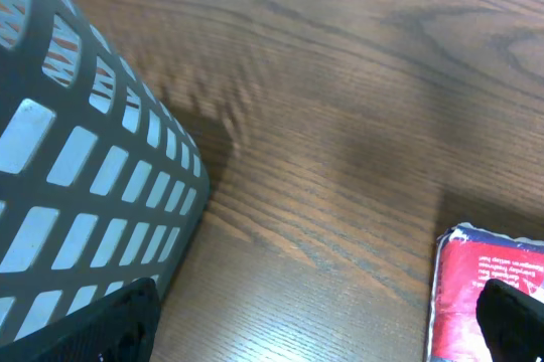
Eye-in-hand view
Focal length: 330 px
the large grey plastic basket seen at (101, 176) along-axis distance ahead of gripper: 6.5 centimeters
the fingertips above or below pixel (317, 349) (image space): above
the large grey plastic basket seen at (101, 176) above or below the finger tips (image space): above
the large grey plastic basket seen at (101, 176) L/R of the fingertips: left
